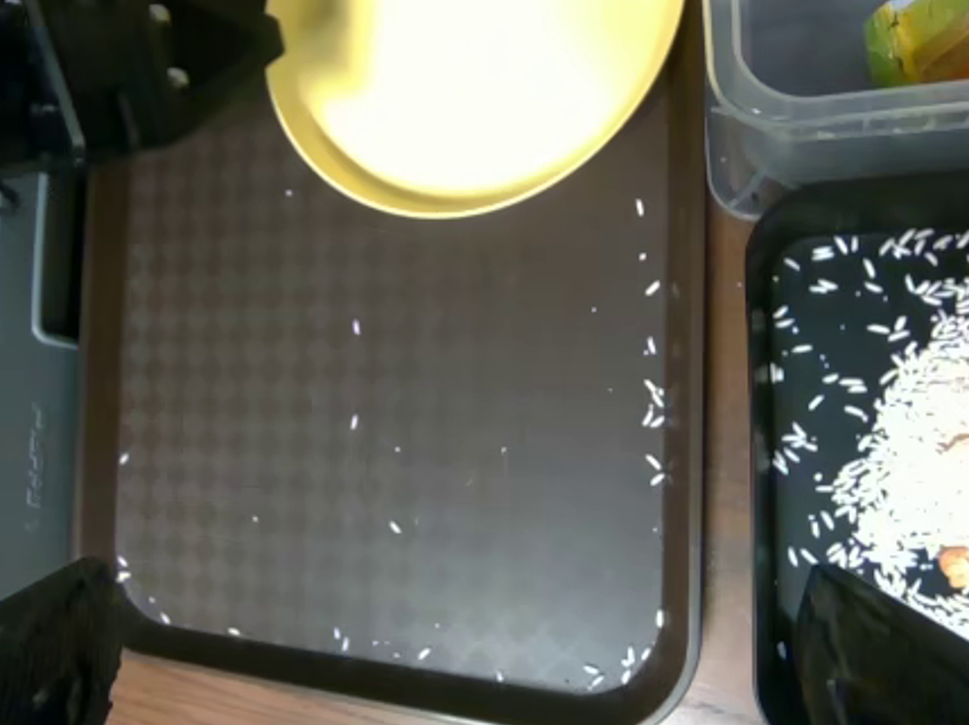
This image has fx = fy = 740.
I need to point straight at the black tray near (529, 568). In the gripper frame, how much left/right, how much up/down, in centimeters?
3.2 cm right and 13.0 cm down
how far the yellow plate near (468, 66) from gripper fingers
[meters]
0.273 m
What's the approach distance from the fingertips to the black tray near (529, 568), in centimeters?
16.4 cm
